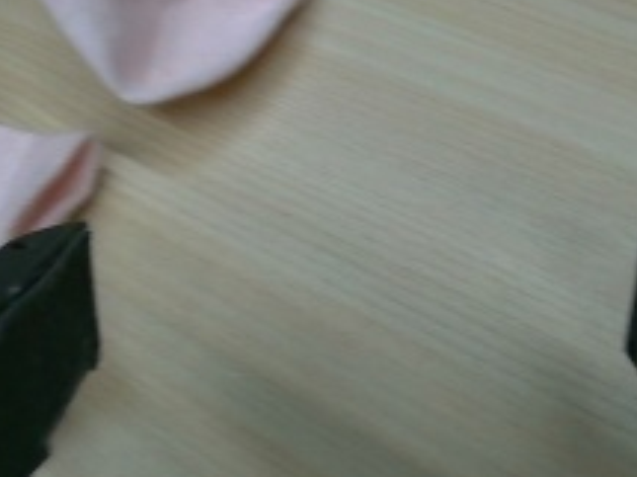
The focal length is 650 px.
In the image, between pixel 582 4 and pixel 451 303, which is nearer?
pixel 451 303

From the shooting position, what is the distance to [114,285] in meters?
0.137

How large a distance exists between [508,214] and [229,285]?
59 mm

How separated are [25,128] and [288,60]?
0.222 ft

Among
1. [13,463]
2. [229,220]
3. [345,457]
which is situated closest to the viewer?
[13,463]

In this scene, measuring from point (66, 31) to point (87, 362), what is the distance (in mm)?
82

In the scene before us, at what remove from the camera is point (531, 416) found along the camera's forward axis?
0.116m

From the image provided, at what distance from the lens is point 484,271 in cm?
12.7

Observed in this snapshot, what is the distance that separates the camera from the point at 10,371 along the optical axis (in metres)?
0.066

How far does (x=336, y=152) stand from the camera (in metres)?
0.142

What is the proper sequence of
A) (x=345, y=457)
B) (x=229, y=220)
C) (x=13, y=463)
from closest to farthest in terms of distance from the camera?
(x=13, y=463), (x=345, y=457), (x=229, y=220)

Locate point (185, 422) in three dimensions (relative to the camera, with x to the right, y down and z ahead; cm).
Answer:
(-2.5, 3.5, 12.4)

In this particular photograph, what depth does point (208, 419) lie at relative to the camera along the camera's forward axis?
0.405ft

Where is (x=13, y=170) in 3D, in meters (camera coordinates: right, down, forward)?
(-0.070, -0.016, 0.146)

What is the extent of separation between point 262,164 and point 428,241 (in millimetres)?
41

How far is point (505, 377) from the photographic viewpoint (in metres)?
0.119

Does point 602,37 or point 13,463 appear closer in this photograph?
point 13,463

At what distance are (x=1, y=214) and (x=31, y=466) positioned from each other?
0.275ft

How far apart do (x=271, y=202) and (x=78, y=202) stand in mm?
44

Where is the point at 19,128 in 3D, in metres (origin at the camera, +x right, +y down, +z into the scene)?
(-0.074, -0.027, 0.157)

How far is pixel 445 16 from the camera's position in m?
0.152

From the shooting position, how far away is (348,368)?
12.3 cm
